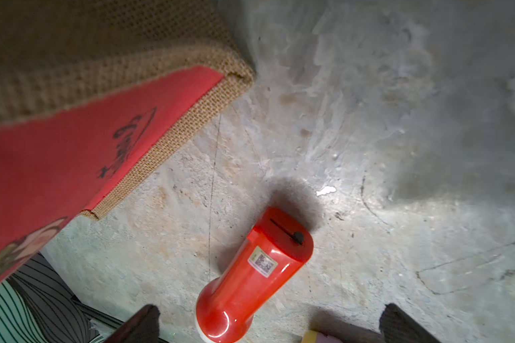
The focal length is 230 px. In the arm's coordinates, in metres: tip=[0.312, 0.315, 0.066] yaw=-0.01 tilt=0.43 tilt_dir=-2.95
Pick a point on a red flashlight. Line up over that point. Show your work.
Red flashlight: pixel (253, 274)
Where the gripper would land: (293, 255)
Gap right in the picture ≈ -0.022 m
Gap up in the picture ≈ -0.019 m
Picture right, in the arm's axes = (cos(yaw), sin(yaw)) = (cos(-0.01), sin(-0.01)) = (1.000, -0.010)
Picture up, in the arm's axes = (-sin(yaw), cos(yaw)) = (0.010, 1.000)
Move = gap right · picture right + gap up · picture up = -0.022 · (1.000, -0.010) + (-0.019) · (0.010, 1.000) = (-0.022, -0.019) m
Target = tip + move = (0.312, 0.315) + (-0.022, -0.019) = (0.290, 0.296) m
Length of the move = √((-0.022)² + (-0.019)²) = 0.029 m
Lined up before moving (within 0.02 m)? 0.029 ≥ 0.02, so no
